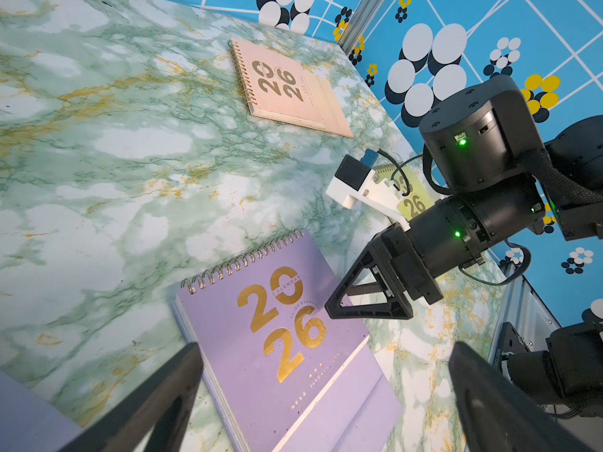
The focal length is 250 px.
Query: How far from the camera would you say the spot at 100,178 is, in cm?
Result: 23.9
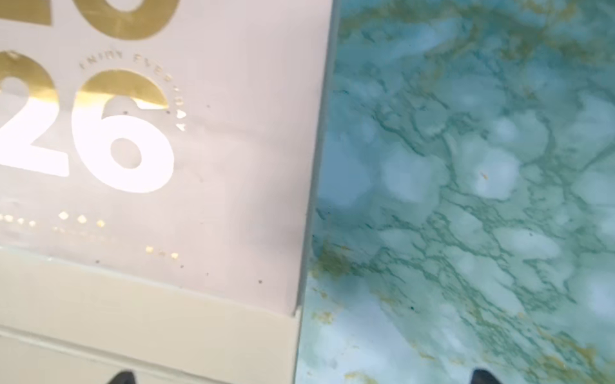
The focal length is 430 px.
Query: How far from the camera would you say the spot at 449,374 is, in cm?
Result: 19.6
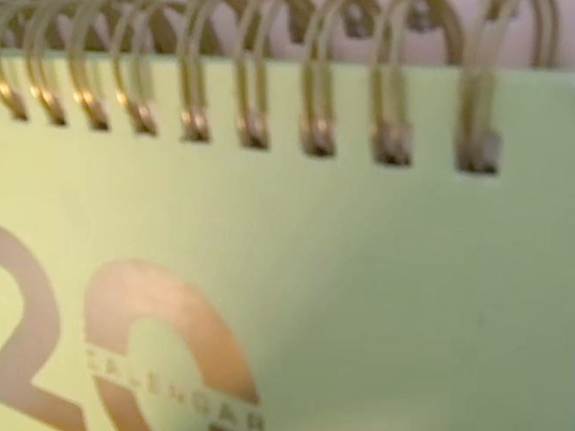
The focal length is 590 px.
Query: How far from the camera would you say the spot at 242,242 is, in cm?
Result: 7.1
